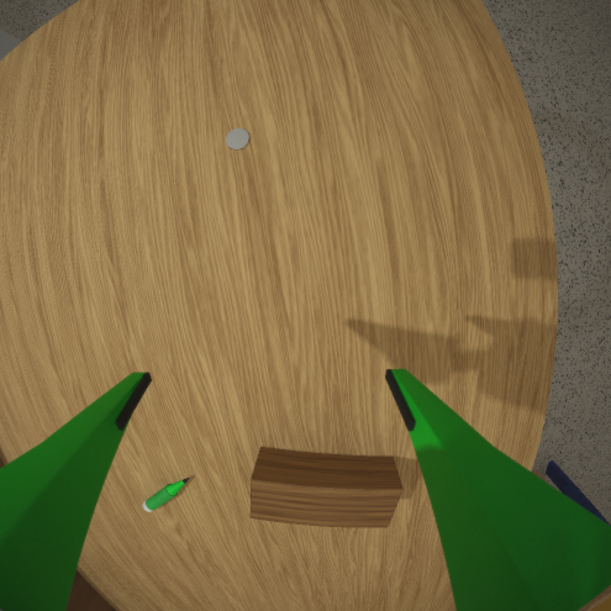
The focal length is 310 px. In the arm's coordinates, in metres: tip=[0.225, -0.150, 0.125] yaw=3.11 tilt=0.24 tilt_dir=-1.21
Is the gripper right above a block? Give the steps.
Block: at (324, 489)
Going straight down, the gripper lands at: (293, 308)
Gap right in the picture ≈ 0.027 m
Gap up in the picture ≈ -0.140 m
Picture right, in the arm's axes = (cos(yaw), sin(yaw)) = (cos(3.11), sin(3.11)) = (-1.000, 0.032)
Picture up, in the arm's axes = (-sin(yaw), cos(yaw)) = (-0.032, -1.000)
Move = gap right × picture right + gap up × picture up = 0.027 × (-1.000, 0.032) + (-0.140) × (-0.032, -1.000) = (-0.023, 0.141) m
Target = tip + move = (0.225, -0.150) + (-0.023, 0.141) = (0.202, -0.009) m
Distance to move = √((-0.023)² + 0.141²) = 0.143 m
Lined up (within 0.02 m)? 0.143 ≥ 0.02, so no
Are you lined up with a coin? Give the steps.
Coin: at (237, 138)
Going straight down, the gripper lands at: (293, 308)
Gap right in the picture ≈ -0.040 m
Gap up in the picture ≈ 0.139 m
Picture right, in the arm's axes = (cos(yaw), sin(yaw)) = (cos(3.11), sin(3.11)) = (-1.000, 0.032)
Picture up, in the arm's axes = (-sin(yaw), cos(yaw)) = (-0.032, -1.000)
Move = gap right × picture right + gap up × picture up = -0.040 × (-1.000, 0.032) + 0.139 × (-0.032, -1.000) = (0.036, -0.140) m
Target = tip + move = (0.225, -0.150) + (0.036, -0.140) = (0.261, -0.290) m
Distance to move = √(0.036² + (-0.140)²) = 0.145 m
Lined up (within 0.02 m)? 0.145 ≥ 0.02, so no
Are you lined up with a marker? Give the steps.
Marker: at (163, 495)
Going straight down, the gripper lands at: (293, 308)
Gap right in the picture ≈ -0.146 m
Gap up in the picture ≈ -0.211 m
Picture right, in the arm's axes = (cos(yaw), sin(yaw)) = (cos(3.11), sin(3.11)) = (-1.000, 0.032)
Picture up, in the arm's axes = (-sin(yaw), cos(yaw)) = (-0.032, -1.000)
Move = gap right × picture right + gap up × picture up = -0.146 × (-1.000, 0.032) + (-0.211) × (-0.032, -1.000) = (0.153, 0.206) m
Target = tip + move = (0.225, -0.150) + (0.153, 0.206) = (0.378, 0.056) m
Distance to move = √(0.153² + 0.206²) = 0.257 m
Lined up (within 0.02 m)? 0.257 ≥ 0.02, so no
